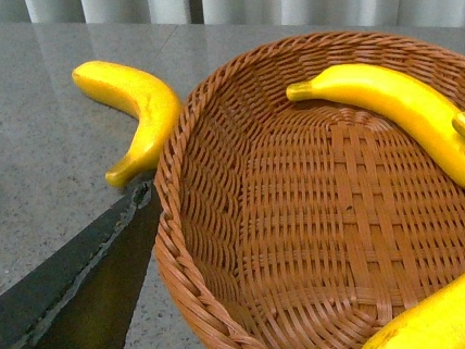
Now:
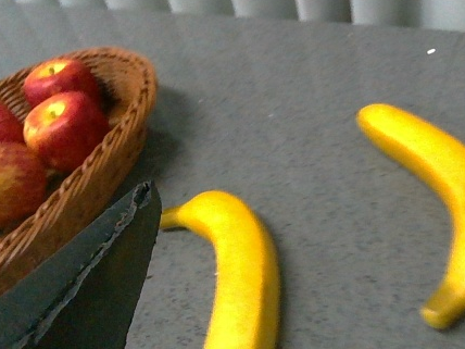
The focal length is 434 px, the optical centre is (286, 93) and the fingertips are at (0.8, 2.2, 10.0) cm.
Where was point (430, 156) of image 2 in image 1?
[125, 85]
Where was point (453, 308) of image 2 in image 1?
[129, 168]
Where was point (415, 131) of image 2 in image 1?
[117, 72]
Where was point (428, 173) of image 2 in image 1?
[124, 98]
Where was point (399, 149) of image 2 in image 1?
[103, 88]
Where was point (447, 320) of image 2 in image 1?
[123, 176]
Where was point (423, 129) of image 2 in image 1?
[123, 70]
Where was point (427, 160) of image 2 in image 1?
[122, 88]
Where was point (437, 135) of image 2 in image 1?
[132, 71]
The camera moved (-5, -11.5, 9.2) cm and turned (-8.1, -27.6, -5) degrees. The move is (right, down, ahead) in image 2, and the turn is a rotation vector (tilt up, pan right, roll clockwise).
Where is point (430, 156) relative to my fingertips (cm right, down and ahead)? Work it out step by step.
Match in image 1: (125, 85)
Lens distortion: small
With the camera's turn undone = (125, 85) rotated by (8.1, 27.6, 5) degrees = (345, 20)
Shift in y = 20 − 156 = -136 px
Pixels from centre = 20 − 93 = -73 px
Depth = (focal length × move down − pixels from centre × move ahead) / shift = (434 × (-11.5) − (-73) × 9.2) / (-136) = (-4991 − (-671.6)) / (-136) = -4319.4 / (-136) = 31.8 cm
Right of the camera = (x − centre x) × depth / focal length = (430 − 286) × 31.8 / 434 = 10.6 cm
Down from the camera = (y − centre y) × depth / focal length = (156 − 93) × 31.8 / 434 = 4.6 cm
Offset = (right, down, depth) − fingertips = (10.6, 4.6, 31.8) − (0.8, 2.2, 10.0) = (9.8, 2.4, 21.8) cm
Is that point where the fingertips would close? no
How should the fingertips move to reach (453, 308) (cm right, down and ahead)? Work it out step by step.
Match in image 1: (129, 168)
Lens distortion: small
With the camera's turn undone = (129, 168) rotated by (8.1, 27.6, 5) degrees = (343, 98)
Shift in y = 98 − 308 = -210 px
Pixels from centre = 98 − 93 = 5 px
Depth = (focal length × move down − pixels from centre × move ahead) / shift = (434 × (-11.5) − 5 × 9.2) / (-210) = (-4991 − 46) / (-210) = -5037 / (-210) = 24.0 cm
Right of the camera = (x − centre x) × depth / focal length = (453 − 286) × 24.0 / 434 = 9.2 cm
Down from the camera = (y − centre y) × depth / focal length = (308 − 93) × 24.0 / 434 = 11.9 cm
Offset = (right, down, depth) − fingertips = (9.2, 11.9, 24.0) − (0.8, 2.2, 10.0) = (8.4, 9.7, 14.0) cm
Is that point where the fingertips would close? no
